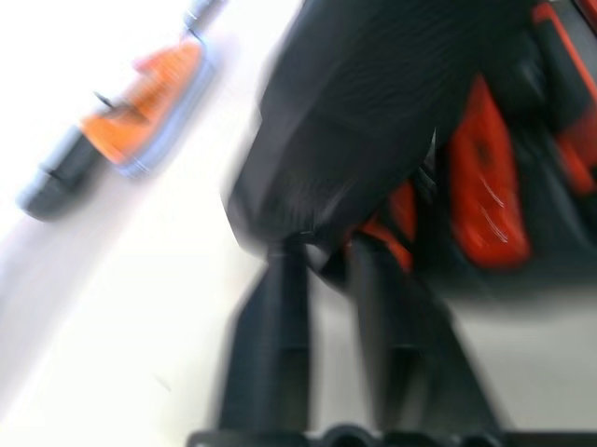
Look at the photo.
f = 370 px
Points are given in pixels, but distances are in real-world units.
| Euclidean distance pixel <43, 226> to pixel <524, 170> | 375 mm. |
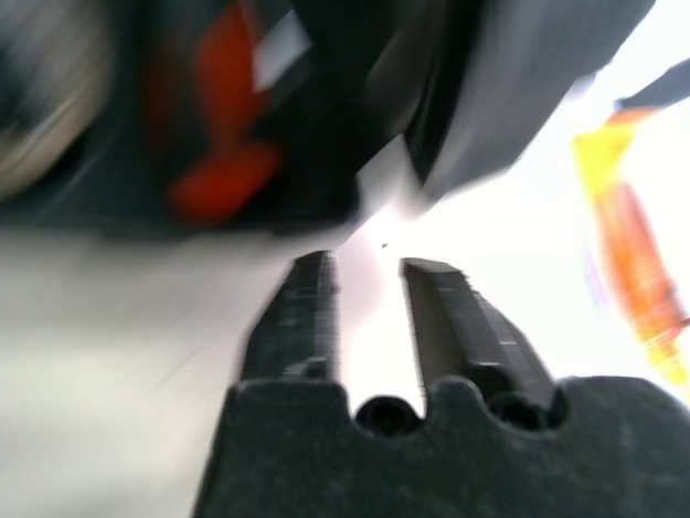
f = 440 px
| Euclidean distance pixel <476, 298> to pixel <246, 349> | 43 mm. |
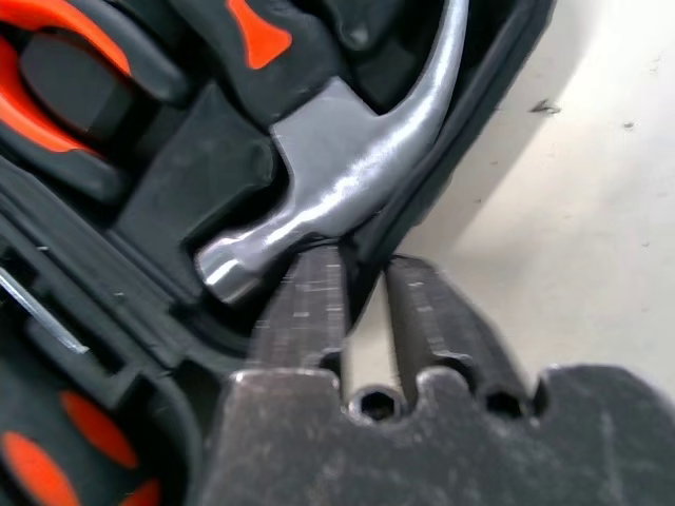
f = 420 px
| Euclidean distance pixel <224, 54> to pixel <242, 245> | 52 mm. |
